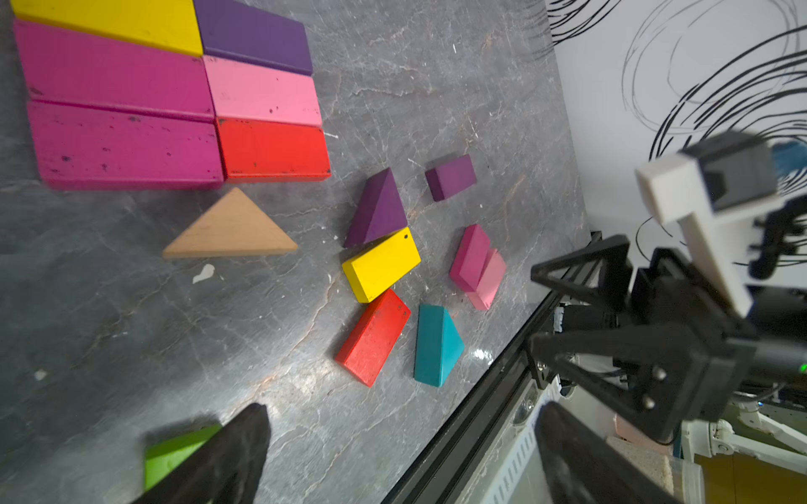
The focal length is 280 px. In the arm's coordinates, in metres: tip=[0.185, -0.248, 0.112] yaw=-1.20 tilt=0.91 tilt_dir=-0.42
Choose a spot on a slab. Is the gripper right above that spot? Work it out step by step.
Slab: at (82, 69)
Spot straight below the gripper: (286, 360)
Gap right in the picture ≈ -0.092 m
Gap up in the picture ≈ 0.124 m
Picture right, in the arm's axes = (cos(yaw), sin(yaw)) = (cos(-1.20), sin(-1.20)) = (0.362, -0.932)
Picture up, in the arm's axes = (-sin(yaw), cos(yaw)) = (0.932, 0.362)
Move = gap right * picture right + gap up * picture up = -0.092 * (0.362, -0.932) + 0.124 * (0.932, 0.362) = (0.082, 0.131) m
Goal = tip + move = (0.185, -0.248) + (0.082, 0.131) = (0.267, -0.117) m
Length of the move = sqrt(0.082^2 + 0.131^2) = 0.155 m
Lined up (within 0.02 m)? 0.155 >= 0.02, so no
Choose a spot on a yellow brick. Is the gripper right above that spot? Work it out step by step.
Yellow brick: at (374, 270)
Spot straight below the gripper: (286, 360)
Gap right in the picture ≈ 0.053 m
Gap up in the picture ≈ 0.053 m
Picture right, in the arm's axes = (cos(yaw), sin(yaw)) = (cos(-1.20), sin(-1.20)) = (0.362, -0.932)
Picture up, in the arm's axes = (-sin(yaw), cos(yaw)) = (0.932, 0.362)
Move = gap right * picture right + gap up * picture up = 0.053 * (0.362, -0.932) + 0.053 * (0.932, 0.362) = (0.069, -0.030) m
Goal = tip + move = (0.185, -0.248) + (0.069, -0.030) = (0.254, -0.278) m
Length of the move = sqrt(0.069^2 + (-0.030)^2) = 0.075 m
Lined up (within 0.02 m)? 0.075 >= 0.02, so no
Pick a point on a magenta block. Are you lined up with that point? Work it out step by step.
Magenta block: at (99, 149)
Spot straight below the gripper: (286, 360)
Gap right in the picture ≈ -0.085 m
Gap up in the picture ≈ 0.093 m
Picture right, in the arm's axes = (cos(yaw), sin(yaw)) = (cos(-1.20), sin(-1.20)) = (0.362, -0.932)
Picture up, in the arm's axes = (-sin(yaw), cos(yaw)) = (0.932, 0.362)
Move = gap right * picture right + gap up * picture up = -0.085 * (0.362, -0.932) + 0.093 * (0.932, 0.362) = (0.056, 0.113) m
Goal = tip + move = (0.185, -0.248) + (0.056, 0.113) = (0.241, -0.135) m
Length of the move = sqrt(0.056^2 + 0.113^2) = 0.126 m
Lined up (within 0.02 m)? 0.126 >= 0.02, so no
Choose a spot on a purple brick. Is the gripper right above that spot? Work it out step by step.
Purple brick: at (250, 35)
Spot straight below the gripper: (286, 360)
Gap right in the picture ≈ -0.034 m
Gap up in the picture ≈ 0.173 m
Picture right, in the arm's axes = (cos(yaw), sin(yaw)) = (cos(-1.20), sin(-1.20)) = (0.362, -0.932)
Picture up, in the arm's axes = (-sin(yaw), cos(yaw)) = (0.932, 0.362)
Move = gap right * picture right + gap up * picture up = -0.034 * (0.362, -0.932) + 0.173 * (0.932, 0.362) = (0.149, 0.094) m
Goal = tip + move = (0.185, -0.248) + (0.149, 0.094) = (0.334, -0.154) m
Length of the move = sqrt(0.149^2 + 0.094^2) = 0.176 m
Lined up (within 0.02 m)? 0.176 >= 0.02, so no
